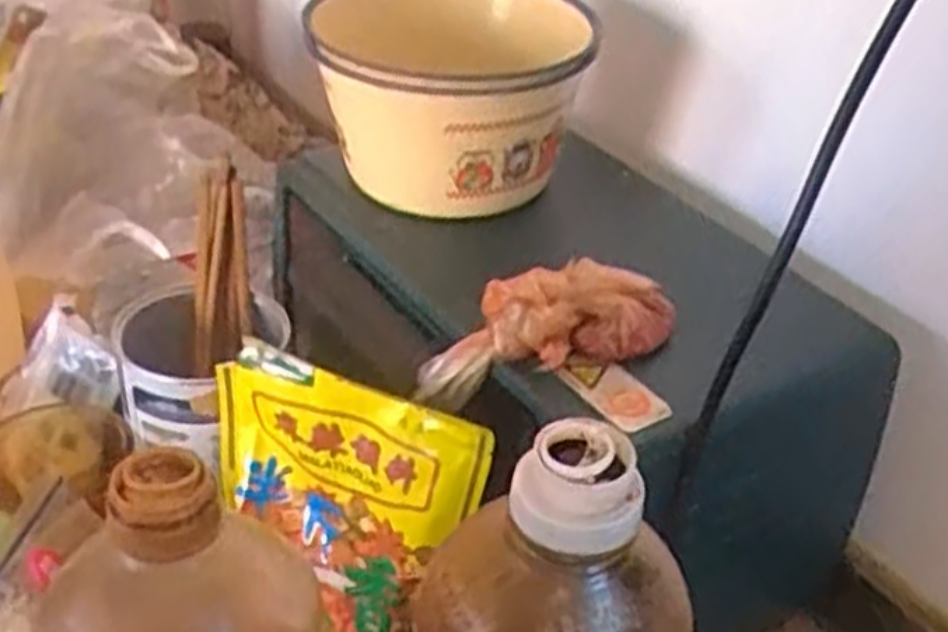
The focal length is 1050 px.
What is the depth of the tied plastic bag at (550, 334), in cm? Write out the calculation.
Opposite edges: (416, 380), (674, 305)
Physical size ≈ 12.9 cm
Apparent size = √((674 − 416)² + (380 − 305)²) = 269 px
Distance = focal length × physical size ÷ apparent size = 1050 × 12.9 ÷ 269 = 50.4 cm
